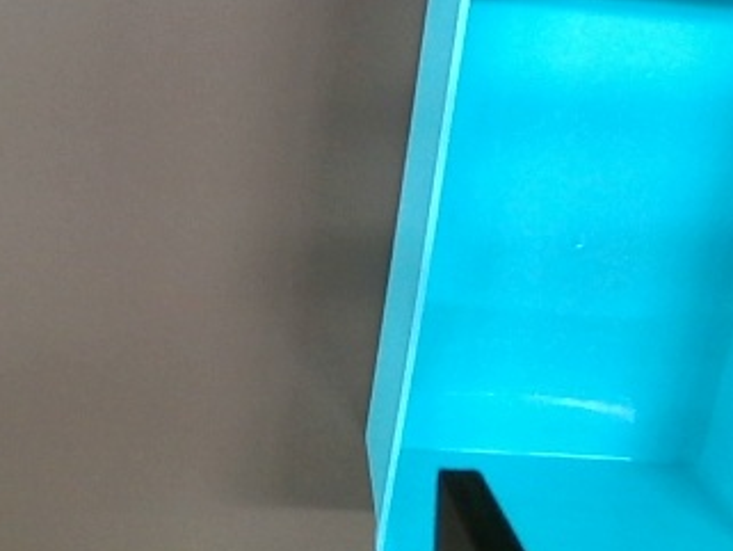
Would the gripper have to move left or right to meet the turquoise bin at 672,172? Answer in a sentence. To center on the turquoise bin at 672,172, the arm must translate right.
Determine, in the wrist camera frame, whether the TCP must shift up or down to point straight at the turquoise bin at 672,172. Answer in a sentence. To point straight at the turquoise bin at 672,172, the robot's hand shifts in its camera picture up.
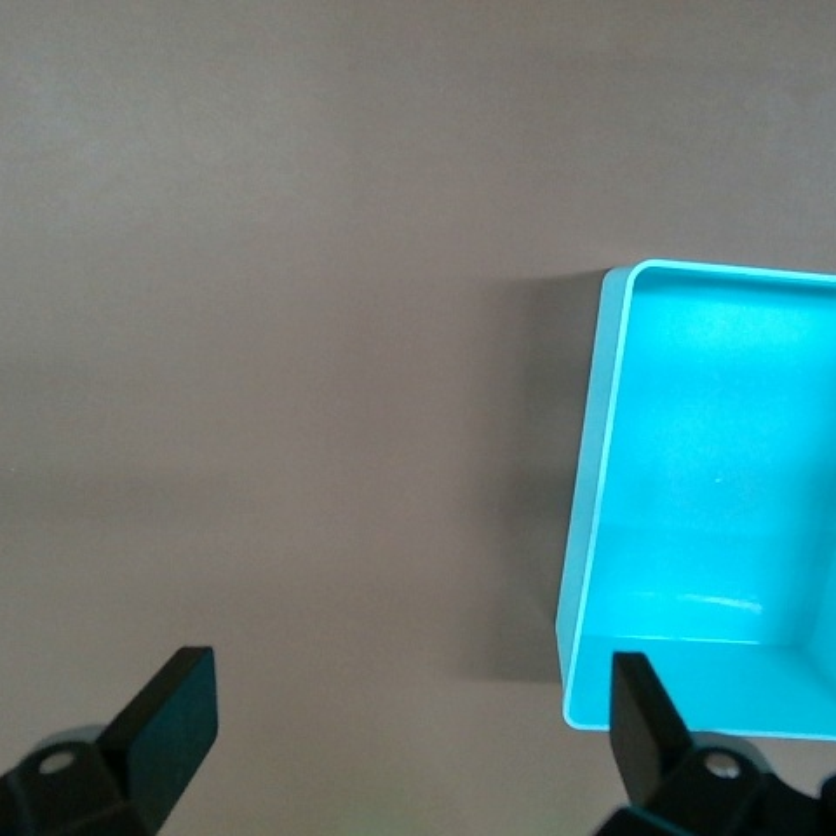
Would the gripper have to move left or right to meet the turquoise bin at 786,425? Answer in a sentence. To center on the turquoise bin at 786,425, the arm must translate right.
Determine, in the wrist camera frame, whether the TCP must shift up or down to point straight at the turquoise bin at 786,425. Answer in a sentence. To point straight at the turquoise bin at 786,425, the robot's hand shifts in its camera picture up.
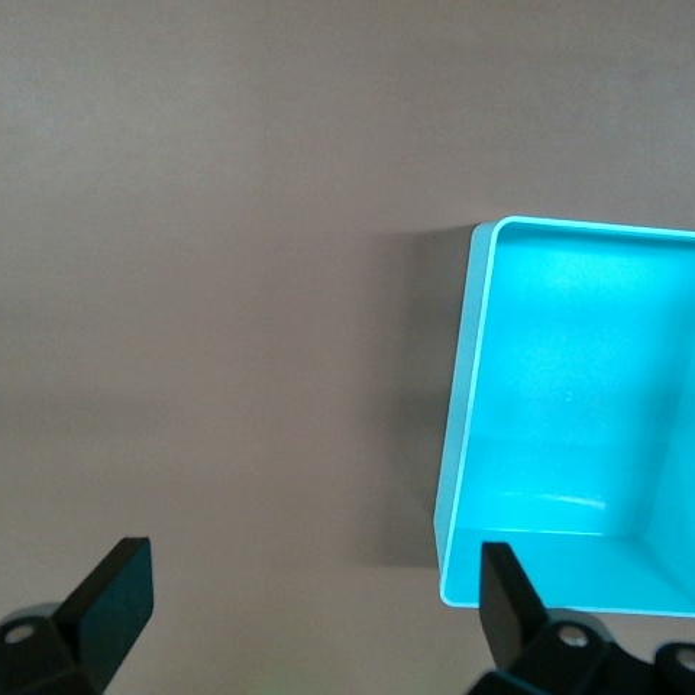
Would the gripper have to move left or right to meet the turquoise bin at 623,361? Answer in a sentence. To center on the turquoise bin at 623,361, the arm must translate right.
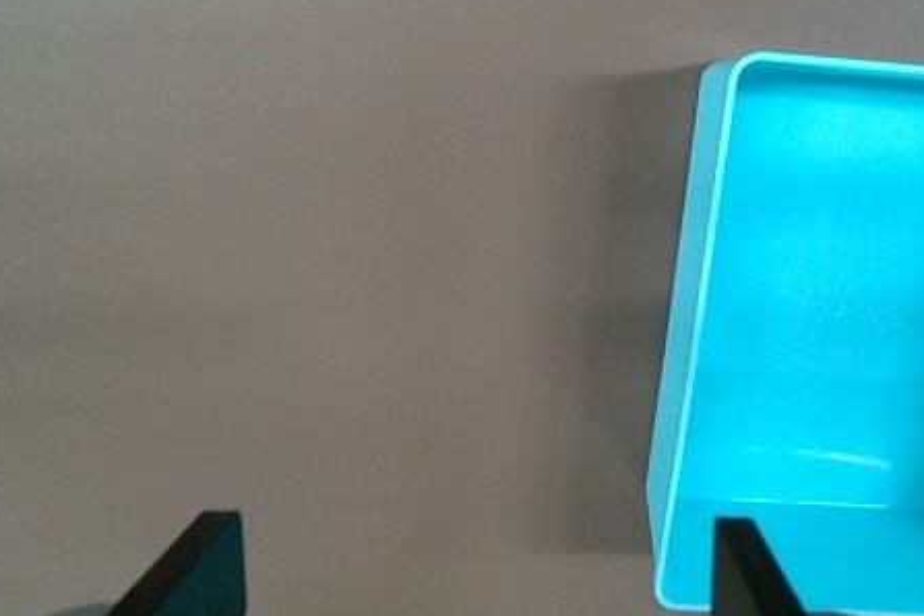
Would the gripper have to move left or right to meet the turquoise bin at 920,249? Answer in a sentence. To center on the turquoise bin at 920,249, the arm must translate right.
